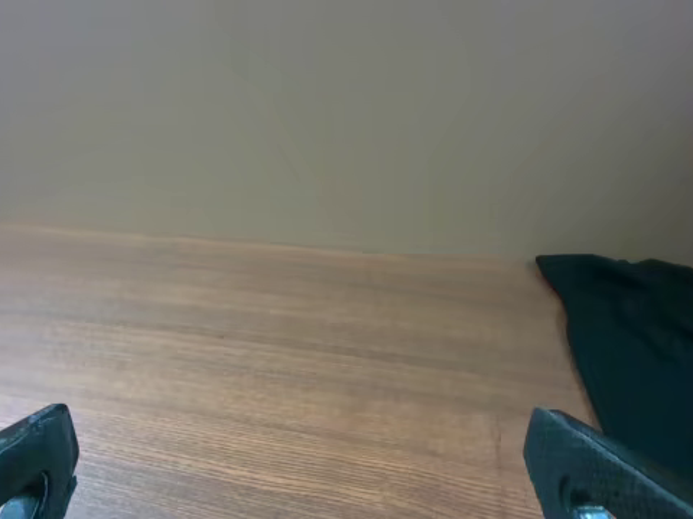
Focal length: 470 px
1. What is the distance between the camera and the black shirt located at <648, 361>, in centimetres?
41.0 cm from the camera.
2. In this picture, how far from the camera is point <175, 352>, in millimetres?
I'd estimate 420 mm.
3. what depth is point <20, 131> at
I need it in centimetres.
Close to 62.3 cm.
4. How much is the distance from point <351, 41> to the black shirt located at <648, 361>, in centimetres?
~42.7 cm
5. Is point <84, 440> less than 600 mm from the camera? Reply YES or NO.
YES
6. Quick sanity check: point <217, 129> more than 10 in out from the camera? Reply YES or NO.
YES
